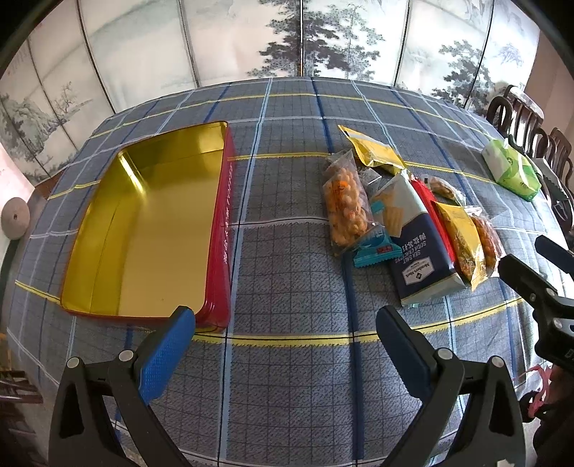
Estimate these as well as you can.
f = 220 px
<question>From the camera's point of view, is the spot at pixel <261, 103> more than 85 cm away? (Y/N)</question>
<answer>N</answer>
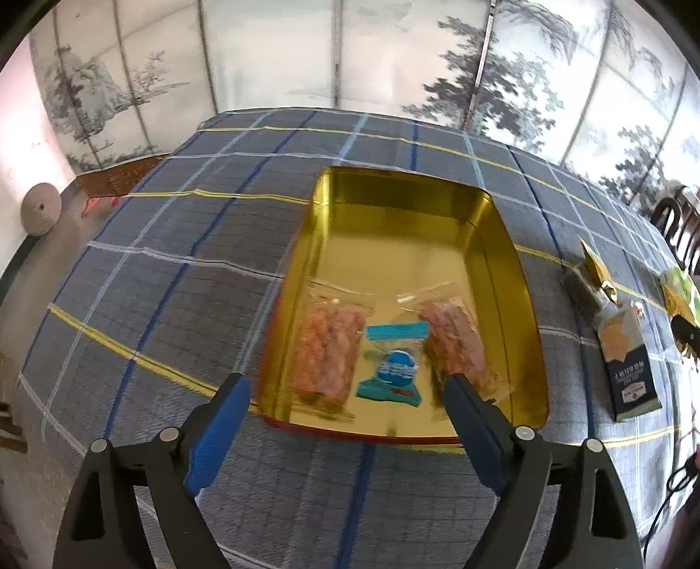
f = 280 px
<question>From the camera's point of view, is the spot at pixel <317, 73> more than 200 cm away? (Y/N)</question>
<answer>N</answer>
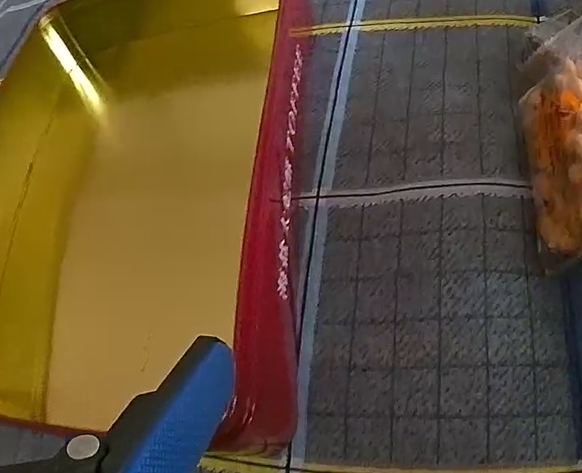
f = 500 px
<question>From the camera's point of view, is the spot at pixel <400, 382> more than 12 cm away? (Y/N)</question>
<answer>Y</answer>
